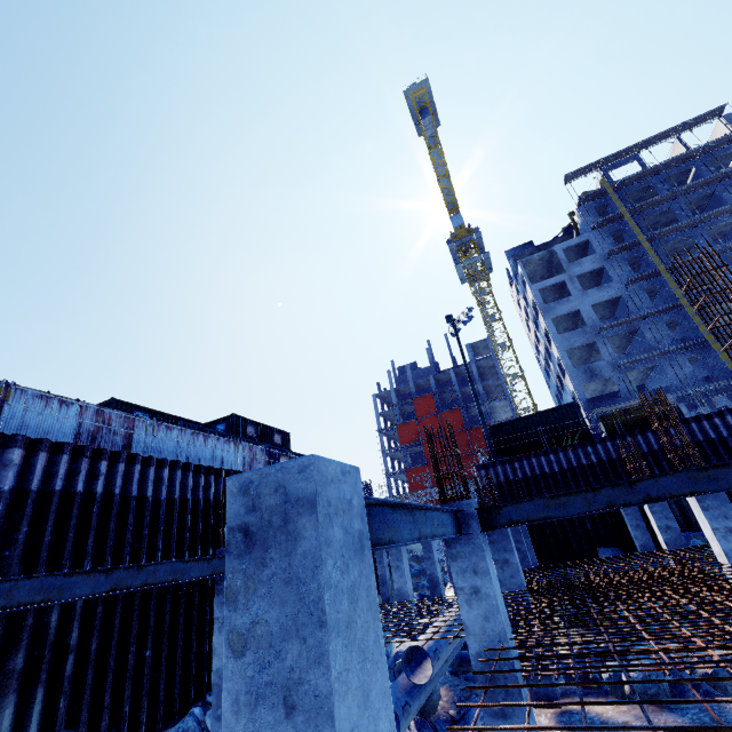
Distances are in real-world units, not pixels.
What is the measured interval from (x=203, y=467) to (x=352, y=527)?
13001 mm

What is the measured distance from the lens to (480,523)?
20.5ft

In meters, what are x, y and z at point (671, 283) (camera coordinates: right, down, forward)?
(28.45, -7.71, 34.03)

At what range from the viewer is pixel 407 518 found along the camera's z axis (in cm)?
390

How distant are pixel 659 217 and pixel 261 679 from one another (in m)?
54.4

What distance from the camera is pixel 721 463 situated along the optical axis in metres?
5.20

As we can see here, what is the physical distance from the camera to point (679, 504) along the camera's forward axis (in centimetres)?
1830

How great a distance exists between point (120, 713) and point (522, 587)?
410 inches

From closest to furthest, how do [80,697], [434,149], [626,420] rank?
[80,697] → [626,420] → [434,149]

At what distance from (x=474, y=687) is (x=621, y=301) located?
45378 millimetres

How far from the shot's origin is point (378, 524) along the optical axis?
10.4ft

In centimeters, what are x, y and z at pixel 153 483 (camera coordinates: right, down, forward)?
(-675, 373, 1164)

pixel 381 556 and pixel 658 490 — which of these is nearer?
pixel 658 490

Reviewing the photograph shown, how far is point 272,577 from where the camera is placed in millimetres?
1856

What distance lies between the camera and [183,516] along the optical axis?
12141 mm

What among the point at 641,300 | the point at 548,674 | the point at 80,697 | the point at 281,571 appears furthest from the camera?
the point at 641,300

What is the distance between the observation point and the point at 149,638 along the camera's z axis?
9969 mm

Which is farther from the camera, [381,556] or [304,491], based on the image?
[381,556]

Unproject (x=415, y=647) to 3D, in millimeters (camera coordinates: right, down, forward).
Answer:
(1164, 6596, 8562)

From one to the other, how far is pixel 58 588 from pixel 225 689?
16.7ft

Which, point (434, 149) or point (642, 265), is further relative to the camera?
point (434, 149)

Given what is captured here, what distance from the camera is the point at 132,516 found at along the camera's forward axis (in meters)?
10.6

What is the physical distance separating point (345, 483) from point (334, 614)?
0.70 m
